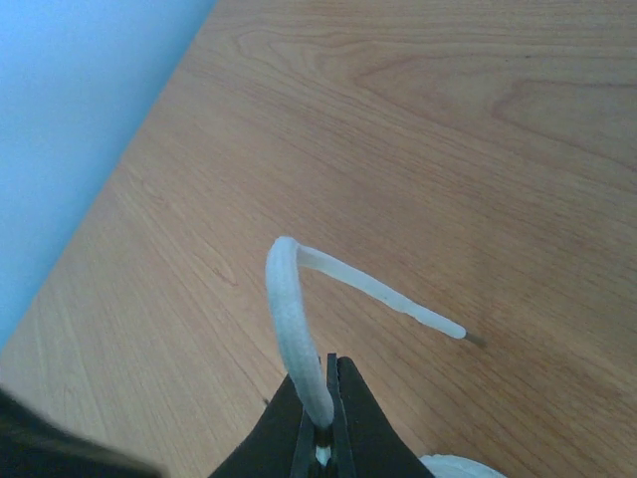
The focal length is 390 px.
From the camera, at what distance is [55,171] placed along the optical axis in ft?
1.63

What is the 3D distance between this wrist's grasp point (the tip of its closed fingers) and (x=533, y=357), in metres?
0.10

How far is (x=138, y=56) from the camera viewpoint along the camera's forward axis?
49.6 cm

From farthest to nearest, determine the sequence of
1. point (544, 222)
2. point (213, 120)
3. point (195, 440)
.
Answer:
point (213, 120) > point (195, 440) > point (544, 222)

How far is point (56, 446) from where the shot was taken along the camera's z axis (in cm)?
8.6

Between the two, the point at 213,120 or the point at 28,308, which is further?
the point at 28,308

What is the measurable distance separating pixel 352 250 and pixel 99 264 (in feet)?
1.09

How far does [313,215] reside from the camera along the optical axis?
25.0 cm

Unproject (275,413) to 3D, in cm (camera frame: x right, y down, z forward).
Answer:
(-0.7, 2.9, 6.4)

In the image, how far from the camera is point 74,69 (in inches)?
18.23

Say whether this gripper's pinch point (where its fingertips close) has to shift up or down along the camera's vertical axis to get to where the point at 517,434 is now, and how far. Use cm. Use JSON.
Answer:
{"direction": "down", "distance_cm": 4.0}

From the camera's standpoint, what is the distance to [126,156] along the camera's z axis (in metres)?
0.48

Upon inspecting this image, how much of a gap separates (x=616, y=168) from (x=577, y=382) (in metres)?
0.09

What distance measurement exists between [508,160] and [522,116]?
24 millimetres

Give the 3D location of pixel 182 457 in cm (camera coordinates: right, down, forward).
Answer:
(-8.8, 14.2, 25.0)

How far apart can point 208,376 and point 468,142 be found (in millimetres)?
215

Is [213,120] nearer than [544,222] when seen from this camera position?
No

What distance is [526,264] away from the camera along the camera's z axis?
0.16 metres

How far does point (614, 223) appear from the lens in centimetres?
14.9

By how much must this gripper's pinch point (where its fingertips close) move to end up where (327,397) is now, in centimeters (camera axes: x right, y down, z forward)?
(0.1, -0.3, -2.0)

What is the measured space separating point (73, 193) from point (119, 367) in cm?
30.2

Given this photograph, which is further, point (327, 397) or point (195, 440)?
point (195, 440)

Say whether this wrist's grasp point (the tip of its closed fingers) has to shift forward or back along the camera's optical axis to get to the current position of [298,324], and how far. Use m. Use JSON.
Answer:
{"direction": "back", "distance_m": 0.024}

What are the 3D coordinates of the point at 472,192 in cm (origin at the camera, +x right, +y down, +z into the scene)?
(7.4, -2.2, 18.9)

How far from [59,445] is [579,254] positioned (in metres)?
0.18

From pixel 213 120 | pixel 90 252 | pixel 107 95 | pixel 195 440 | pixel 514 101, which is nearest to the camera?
pixel 514 101

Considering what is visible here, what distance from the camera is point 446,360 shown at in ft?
0.56
